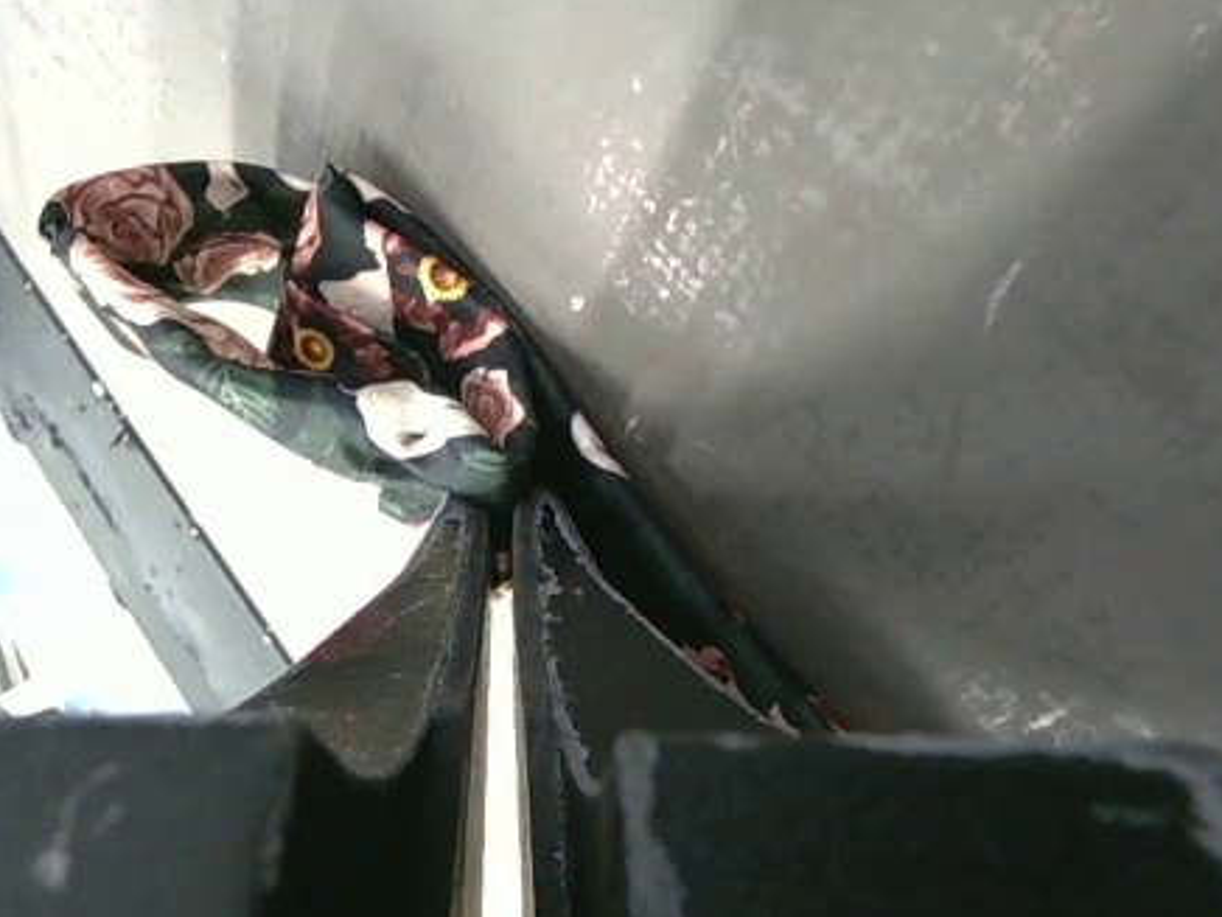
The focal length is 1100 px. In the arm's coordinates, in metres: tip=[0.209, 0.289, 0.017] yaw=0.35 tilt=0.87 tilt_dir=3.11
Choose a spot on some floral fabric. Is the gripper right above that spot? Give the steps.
Floral fabric: at (396, 374)
Where the gripper would land: (547, 482)
Error right in the image ≈ -0.014 m
Error up in the image ≈ 0.018 m
Image right, in the arm's axes = (cos(yaw), sin(yaw)) = (cos(0.35), sin(0.35)) = (0.939, 0.343)
Image up, in the arm's axes = (-sin(yaw), cos(yaw)) = (-0.343, 0.939)
Move = error right * image right + error up * image up = -0.014 * (0.939, 0.343) + 0.018 * (-0.343, 0.939) = (-0.019, 0.012) m
New position = tip + move = (0.209, 0.289) + (-0.019, 0.012) = (0.190, 0.301) m
Distance to move = sqrt((-0.019)^2 + 0.012^2) = 0.022 m
Lined up (within 0.02 m)? 0.022 >= 0.02, so no
